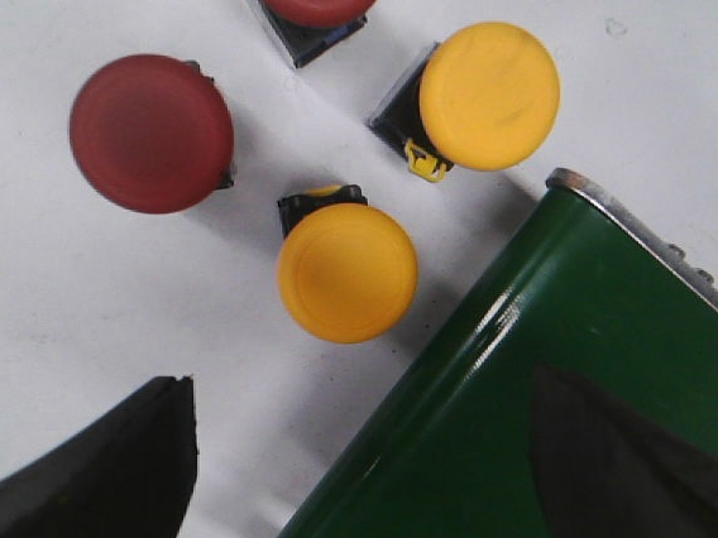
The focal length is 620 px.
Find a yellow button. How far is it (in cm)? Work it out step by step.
Position in the image: (489, 85)
Endpoints: (420, 96), (559, 96)
Size in pixels = 559 - 420 = 139 px
Real size: about 3.8 cm
Depth = focal length * real size / size in pixels = 620 * 3.8 / 139 = 16.9 cm
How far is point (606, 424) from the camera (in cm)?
9.1
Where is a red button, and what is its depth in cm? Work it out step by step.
Position in the image: (152, 137)
Endpoints: (70, 134), (233, 134)
Size in pixels = 233 - 70 = 163 px
Real size: about 3.8 cm
Depth = focal length * real size / size in pixels = 620 * 3.8 / 163 = 14.5 cm
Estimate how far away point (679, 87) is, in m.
0.25
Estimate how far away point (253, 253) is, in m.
0.24
